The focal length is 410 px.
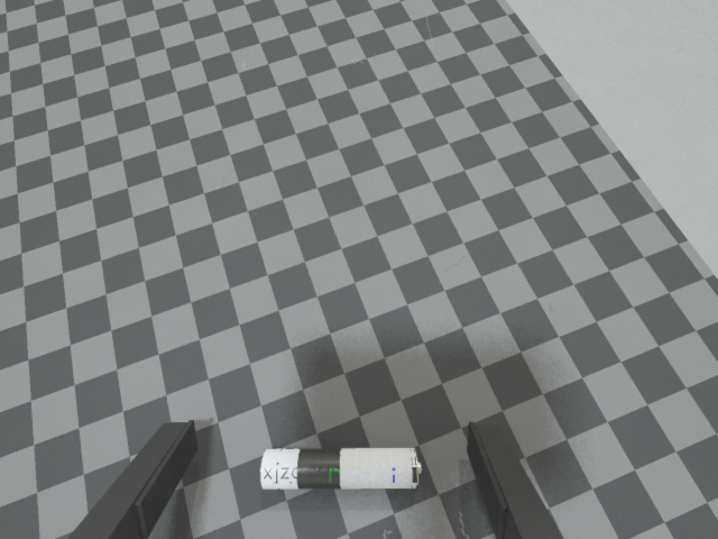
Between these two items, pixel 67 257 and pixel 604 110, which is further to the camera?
pixel 604 110

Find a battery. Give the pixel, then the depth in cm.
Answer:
(340,468), 11.3 cm

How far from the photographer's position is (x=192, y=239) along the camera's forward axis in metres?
0.15

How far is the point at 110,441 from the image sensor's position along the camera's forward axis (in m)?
0.13

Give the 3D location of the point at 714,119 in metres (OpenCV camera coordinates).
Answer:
(0.944, -0.398, 1.083)

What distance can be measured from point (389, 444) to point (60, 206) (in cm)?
15.4

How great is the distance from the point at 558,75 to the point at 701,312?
110 millimetres

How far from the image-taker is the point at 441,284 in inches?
5.63

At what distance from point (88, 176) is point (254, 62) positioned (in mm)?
87

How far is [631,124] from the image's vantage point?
3.565 feet

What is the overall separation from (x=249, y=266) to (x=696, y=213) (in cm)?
120.1

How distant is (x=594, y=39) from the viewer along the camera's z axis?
1203 mm

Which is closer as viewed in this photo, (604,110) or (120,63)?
(120,63)

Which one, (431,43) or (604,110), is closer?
(431,43)

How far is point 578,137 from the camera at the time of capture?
0.538 ft

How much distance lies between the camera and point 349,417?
0.420 ft

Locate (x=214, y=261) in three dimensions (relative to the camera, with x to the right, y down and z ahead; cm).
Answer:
(-5.3, -0.3, 14.9)

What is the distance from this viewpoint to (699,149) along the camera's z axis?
3.442 ft
